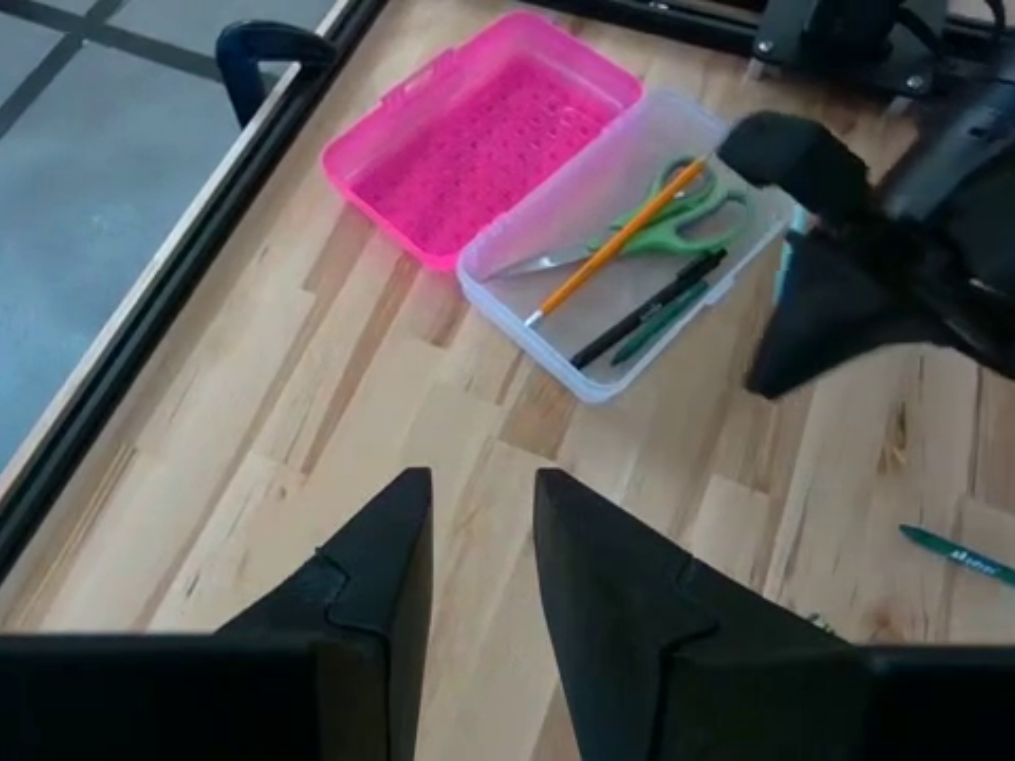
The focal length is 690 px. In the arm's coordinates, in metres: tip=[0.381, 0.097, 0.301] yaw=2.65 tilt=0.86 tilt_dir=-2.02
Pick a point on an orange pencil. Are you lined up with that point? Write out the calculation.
Orange pencil: at (616, 237)
Spot straight below the gripper: (484, 686)
Gap right in the image ≈ 0.101 m
Gap up in the image ≈ 0.274 m
Image right, in the arm's axes = (cos(yaw), sin(yaw)) = (cos(2.65), sin(2.65)) = (-0.882, 0.472)
Image up, in the arm's axes = (-sin(yaw), cos(yaw)) = (-0.472, -0.882)
Move = gap right * image right + gap up * image up = 0.101 * (-0.882, 0.472) + 0.274 * (-0.472, -0.882) = (-0.218, -0.194) m
New position = tip + move = (0.381, 0.097) + (-0.218, -0.194) = (0.163, -0.097) m
Distance to move = sqrt((-0.218)^2 + (-0.194)^2) = 0.292 m
Lined up (within 0.02 m)? 0.292 >= 0.02, so no
